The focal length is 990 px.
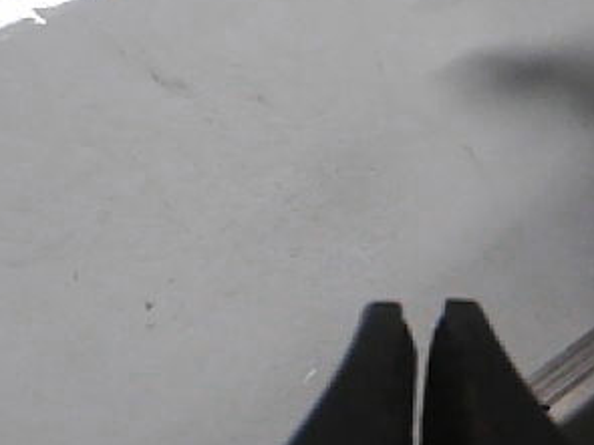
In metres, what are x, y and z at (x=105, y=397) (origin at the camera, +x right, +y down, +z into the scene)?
(-0.052, 0.048, 0.297)

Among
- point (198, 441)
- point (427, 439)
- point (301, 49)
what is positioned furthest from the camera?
point (301, 49)

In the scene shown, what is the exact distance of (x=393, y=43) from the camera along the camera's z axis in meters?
0.34

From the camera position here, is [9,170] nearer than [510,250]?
Yes

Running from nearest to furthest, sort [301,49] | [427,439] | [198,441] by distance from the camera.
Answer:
[427,439]
[198,441]
[301,49]

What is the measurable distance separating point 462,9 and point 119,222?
14.0 cm

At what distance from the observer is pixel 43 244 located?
300 millimetres

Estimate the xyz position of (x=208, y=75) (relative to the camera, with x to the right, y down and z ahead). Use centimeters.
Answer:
(-2.8, -4.7, 32.0)

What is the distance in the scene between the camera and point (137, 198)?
0.31 meters

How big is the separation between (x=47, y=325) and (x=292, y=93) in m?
0.10

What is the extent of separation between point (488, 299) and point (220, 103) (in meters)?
0.11

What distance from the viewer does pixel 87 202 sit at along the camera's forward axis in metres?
0.30

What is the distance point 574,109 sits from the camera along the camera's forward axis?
0.35 metres

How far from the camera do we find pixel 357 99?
33.1cm

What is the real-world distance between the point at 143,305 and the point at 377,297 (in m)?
0.07

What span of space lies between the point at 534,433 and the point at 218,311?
227 mm

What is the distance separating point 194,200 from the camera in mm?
312

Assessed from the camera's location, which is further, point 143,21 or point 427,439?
point 143,21

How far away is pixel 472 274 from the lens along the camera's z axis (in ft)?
1.08

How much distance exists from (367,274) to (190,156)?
0.07 meters

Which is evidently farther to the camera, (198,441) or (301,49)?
(301,49)

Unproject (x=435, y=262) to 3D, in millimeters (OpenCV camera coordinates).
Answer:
(45, 13, 326)

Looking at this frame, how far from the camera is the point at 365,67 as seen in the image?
33.4cm
